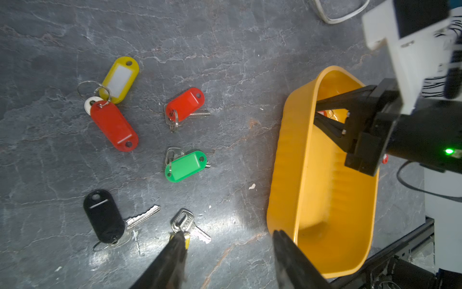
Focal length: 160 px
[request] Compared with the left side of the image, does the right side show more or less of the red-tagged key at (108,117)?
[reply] Less
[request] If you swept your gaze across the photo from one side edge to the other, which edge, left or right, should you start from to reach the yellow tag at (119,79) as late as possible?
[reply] Right
